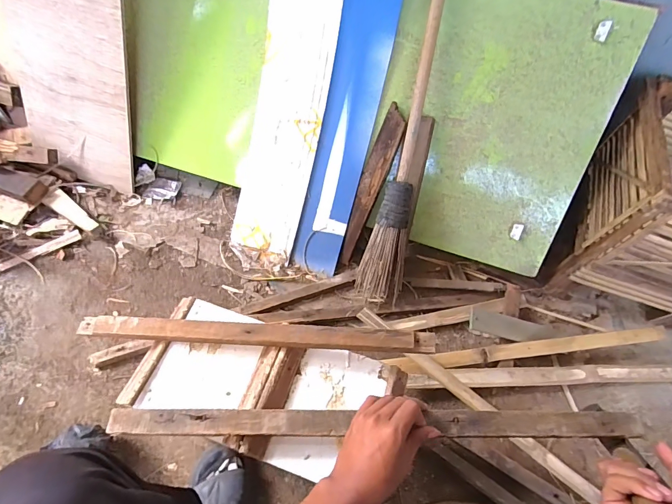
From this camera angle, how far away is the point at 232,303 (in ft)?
3.052

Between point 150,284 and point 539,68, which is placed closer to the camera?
point 539,68

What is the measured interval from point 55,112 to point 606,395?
1.578 metres

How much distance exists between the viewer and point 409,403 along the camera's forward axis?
434 millimetres

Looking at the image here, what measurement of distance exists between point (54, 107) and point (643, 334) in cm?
159.9

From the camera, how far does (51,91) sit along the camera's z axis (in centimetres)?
99.1

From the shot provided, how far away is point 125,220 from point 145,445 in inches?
23.58

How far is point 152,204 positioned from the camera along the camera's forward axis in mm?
1080

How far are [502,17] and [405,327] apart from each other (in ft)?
2.250

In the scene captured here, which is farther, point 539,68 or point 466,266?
point 466,266

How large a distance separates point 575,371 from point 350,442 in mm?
676

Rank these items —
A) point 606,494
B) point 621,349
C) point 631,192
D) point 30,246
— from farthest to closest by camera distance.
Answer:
point 30,246
point 621,349
point 631,192
point 606,494

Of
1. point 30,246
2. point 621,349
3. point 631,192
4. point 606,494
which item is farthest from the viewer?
point 30,246

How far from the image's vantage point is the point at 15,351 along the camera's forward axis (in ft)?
2.828

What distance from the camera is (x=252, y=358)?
1.822ft

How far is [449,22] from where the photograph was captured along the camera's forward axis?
768 mm

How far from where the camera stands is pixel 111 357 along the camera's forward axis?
2.739 ft

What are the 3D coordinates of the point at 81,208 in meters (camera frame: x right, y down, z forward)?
(-0.719, -0.124, 1.047)

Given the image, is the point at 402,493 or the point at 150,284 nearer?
the point at 402,493

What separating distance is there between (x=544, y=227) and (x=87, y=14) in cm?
116.4

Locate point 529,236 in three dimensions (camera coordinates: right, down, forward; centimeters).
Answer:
(45.0, -3.5, 86.4)

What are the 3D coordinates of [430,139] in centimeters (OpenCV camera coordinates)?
(21.2, -25.4, 83.4)

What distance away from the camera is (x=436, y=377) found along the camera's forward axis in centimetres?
80.4
